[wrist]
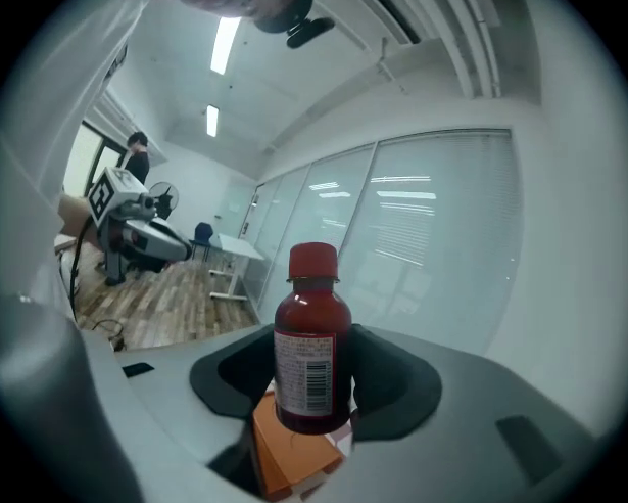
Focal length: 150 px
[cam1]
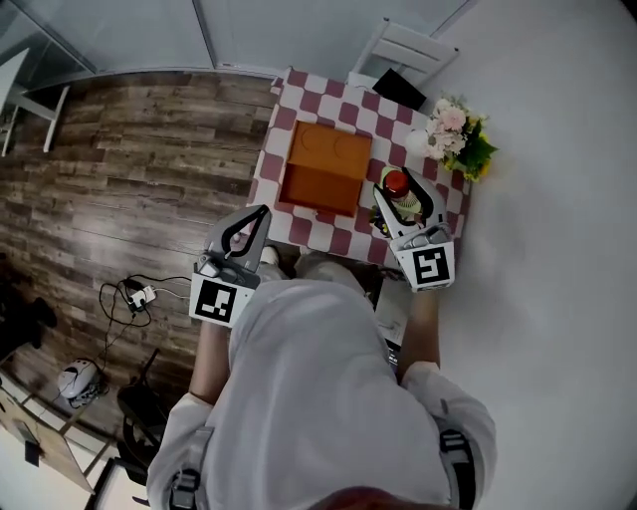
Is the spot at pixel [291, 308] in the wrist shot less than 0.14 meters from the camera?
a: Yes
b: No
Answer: a
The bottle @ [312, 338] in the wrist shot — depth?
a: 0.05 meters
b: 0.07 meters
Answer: b
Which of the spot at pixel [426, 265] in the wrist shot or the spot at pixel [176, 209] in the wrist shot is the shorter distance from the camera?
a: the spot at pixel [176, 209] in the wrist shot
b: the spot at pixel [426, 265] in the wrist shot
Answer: b
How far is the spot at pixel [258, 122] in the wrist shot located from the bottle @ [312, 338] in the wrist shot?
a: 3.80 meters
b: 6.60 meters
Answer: a
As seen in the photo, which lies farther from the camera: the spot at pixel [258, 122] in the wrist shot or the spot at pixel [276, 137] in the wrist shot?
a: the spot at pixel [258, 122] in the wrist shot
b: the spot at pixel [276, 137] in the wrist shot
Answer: b
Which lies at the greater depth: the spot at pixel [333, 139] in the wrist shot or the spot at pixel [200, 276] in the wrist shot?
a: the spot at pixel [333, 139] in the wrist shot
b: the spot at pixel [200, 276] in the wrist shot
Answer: b
